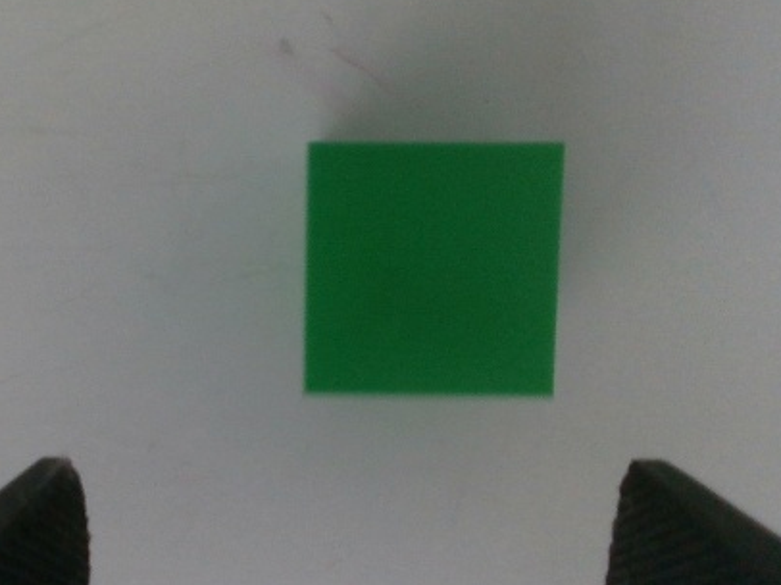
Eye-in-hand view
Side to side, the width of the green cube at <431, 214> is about 48mm.
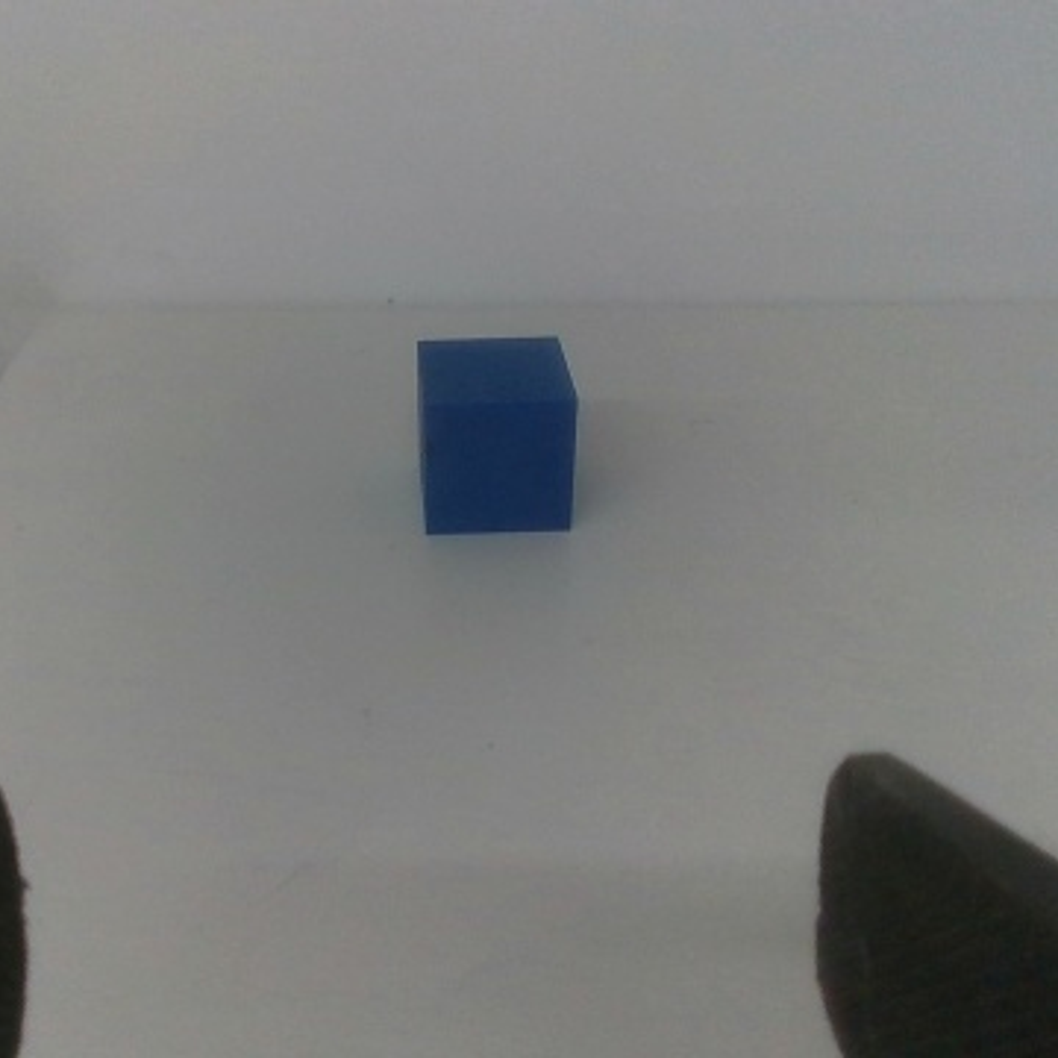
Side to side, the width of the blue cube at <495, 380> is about 50mm.
